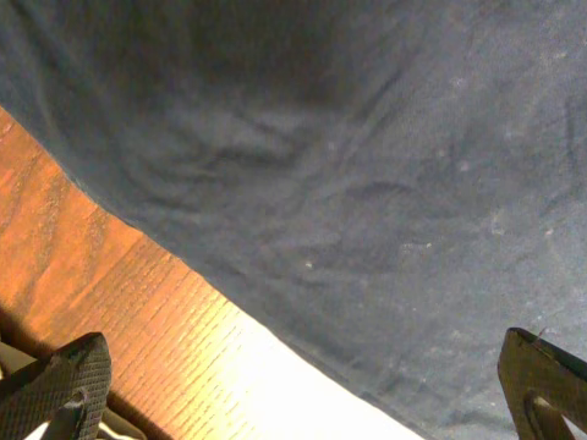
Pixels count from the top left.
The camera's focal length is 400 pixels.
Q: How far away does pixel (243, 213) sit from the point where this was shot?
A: 18.5 centimeters
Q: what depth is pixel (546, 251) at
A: 18.8 centimeters
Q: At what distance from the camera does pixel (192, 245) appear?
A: 18.9 centimeters
